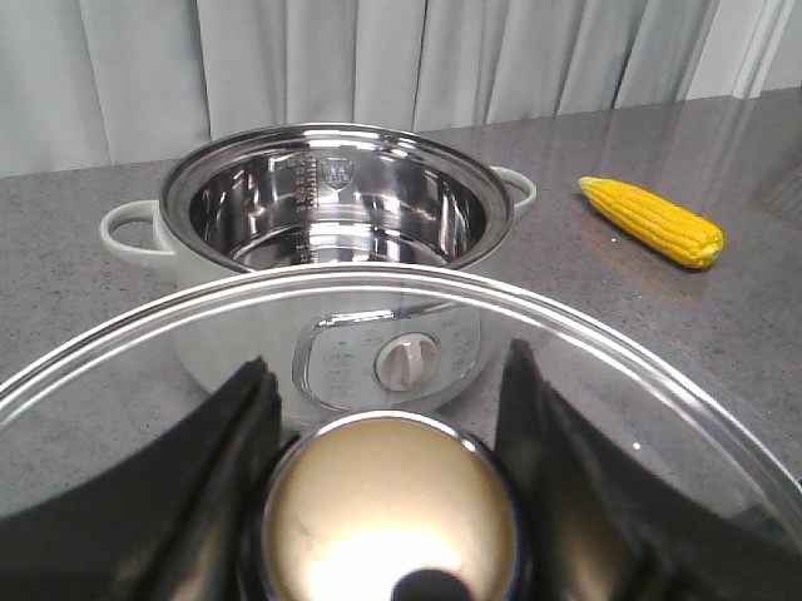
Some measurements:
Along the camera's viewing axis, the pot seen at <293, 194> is 20.2 inches out.
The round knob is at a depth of 13.7 inches.
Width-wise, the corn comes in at 1.9 inches.
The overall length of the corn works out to 7.0 inches.
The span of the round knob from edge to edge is 1.5 inches.
